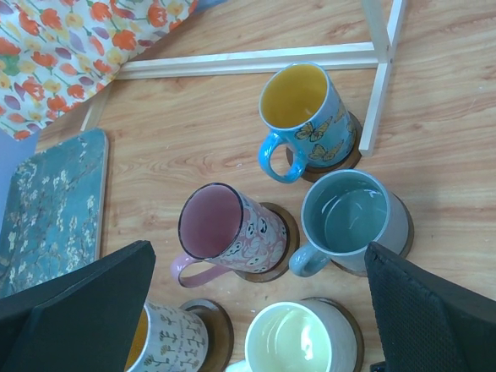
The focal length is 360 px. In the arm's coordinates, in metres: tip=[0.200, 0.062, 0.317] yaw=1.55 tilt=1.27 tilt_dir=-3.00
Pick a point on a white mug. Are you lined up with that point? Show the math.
White mug: pixel (301, 344)
Spot straight below the gripper: (387, 305)
Gap right in the picture ≈ -0.100 m
Gap up in the picture ≈ -0.041 m
Picture right, in the arm's axes = (cos(yaw), sin(yaw)) = (cos(1.55), sin(1.55)) = (0.021, 1.000)
Picture up, in the arm's axes = (-sin(yaw), cos(yaw)) = (-1.000, 0.021)
Move = gap right · picture right + gap up · picture up = -0.100 · (0.021, 1.000) + (-0.041) · (-1.000, 0.021) = (0.039, -0.101) m
Target = tip + move = (0.200, 0.062) + (0.039, -0.101) = (0.239, -0.039) m
Distance to move = √(0.039² + (-0.101)²) = 0.108 m
Lined up (within 0.02 m)? 0.108 ≥ 0.02, so no
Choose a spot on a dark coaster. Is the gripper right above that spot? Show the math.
Dark coaster: pixel (206, 309)
Spot straight below the gripper: (387, 305)
Gap right in the picture ≈ -0.242 m
Gap up in the picture ≈ 0.003 m
Picture right, in the arm's axes = (cos(yaw), sin(yaw)) = (cos(1.55), sin(1.55)) = (0.021, 1.000)
Picture up, in the arm's axes = (-sin(yaw), cos(yaw)) = (-1.000, 0.021)
Move = gap right · picture right + gap up · picture up = -0.242 · (0.021, 1.000) + 0.003 · (-1.000, 0.021) = (-0.008, -0.242) m
Target = tip + move = (0.200, 0.062) + (-0.008, -0.242) = (0.192, -0.180) m
Distance to move = √((-0.008)² + (-0.242)²) = 0.242 m
Lined up (within 0.02 m)? 0.242 ≥ 0.02, so no
